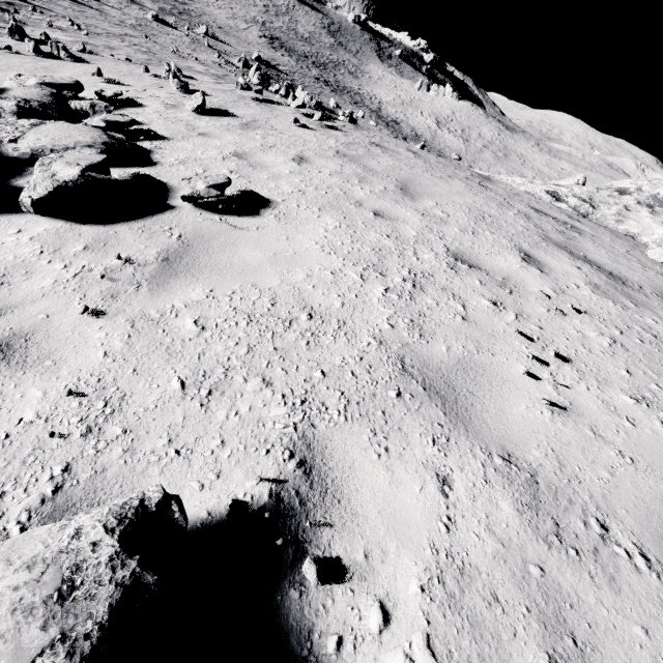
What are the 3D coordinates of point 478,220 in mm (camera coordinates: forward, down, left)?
(5074, -1705, -2244)

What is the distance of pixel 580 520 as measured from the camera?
1792 mm

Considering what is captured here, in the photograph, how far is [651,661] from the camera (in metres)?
1.38

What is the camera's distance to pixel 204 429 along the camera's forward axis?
1.89 meters

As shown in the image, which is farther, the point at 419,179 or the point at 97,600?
the point at 419,179

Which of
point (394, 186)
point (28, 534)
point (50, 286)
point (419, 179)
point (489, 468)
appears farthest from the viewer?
point (419, 179)

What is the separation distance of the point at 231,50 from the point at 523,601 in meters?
56.4

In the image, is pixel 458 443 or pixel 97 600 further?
pixel 458 443

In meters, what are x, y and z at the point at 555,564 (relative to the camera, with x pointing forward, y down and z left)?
(1.61, 1.13, -1.09)

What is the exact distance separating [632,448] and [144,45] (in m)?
31.5

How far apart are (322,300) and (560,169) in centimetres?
7369

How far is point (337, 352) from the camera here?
250 cm

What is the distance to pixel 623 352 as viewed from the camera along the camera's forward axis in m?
3.04

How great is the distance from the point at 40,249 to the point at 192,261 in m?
1.30

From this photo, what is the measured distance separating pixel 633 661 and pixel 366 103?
2588 inches

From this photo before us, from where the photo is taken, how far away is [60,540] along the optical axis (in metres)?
1.17

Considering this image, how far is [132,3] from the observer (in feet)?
132

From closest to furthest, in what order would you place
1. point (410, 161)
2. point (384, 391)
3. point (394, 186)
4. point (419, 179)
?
point (384, 391), point (394, 186), point (419, 179), point (410, 161)

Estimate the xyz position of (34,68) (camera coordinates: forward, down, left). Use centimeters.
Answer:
(889, -704, 796)

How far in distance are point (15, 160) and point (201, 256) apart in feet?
10.9

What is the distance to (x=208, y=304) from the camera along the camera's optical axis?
2717 mm

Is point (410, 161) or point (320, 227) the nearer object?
point (320, 227)

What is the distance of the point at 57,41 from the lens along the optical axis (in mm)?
12898
